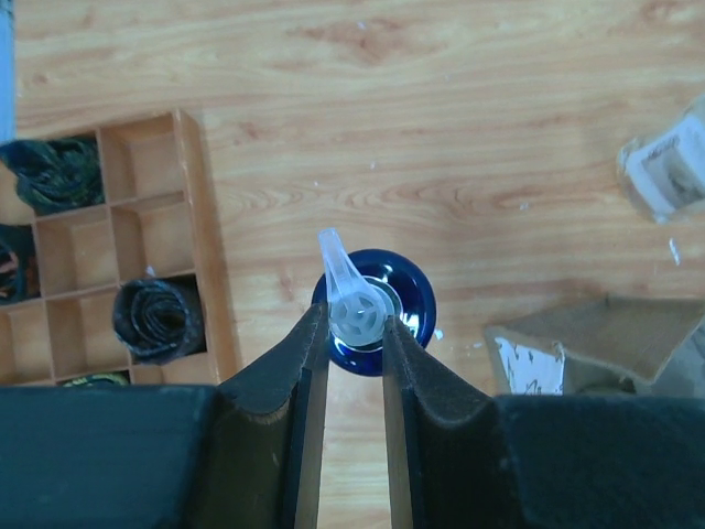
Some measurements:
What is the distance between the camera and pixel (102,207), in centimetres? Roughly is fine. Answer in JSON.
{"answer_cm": 44}
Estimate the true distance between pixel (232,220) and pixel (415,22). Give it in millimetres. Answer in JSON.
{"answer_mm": 298}
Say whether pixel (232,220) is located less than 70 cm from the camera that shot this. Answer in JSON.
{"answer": true}
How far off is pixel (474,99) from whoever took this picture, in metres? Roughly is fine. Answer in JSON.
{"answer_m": 0.46}
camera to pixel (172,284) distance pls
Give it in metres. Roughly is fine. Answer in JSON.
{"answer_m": 0.41}
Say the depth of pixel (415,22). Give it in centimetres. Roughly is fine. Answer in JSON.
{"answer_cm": 47}
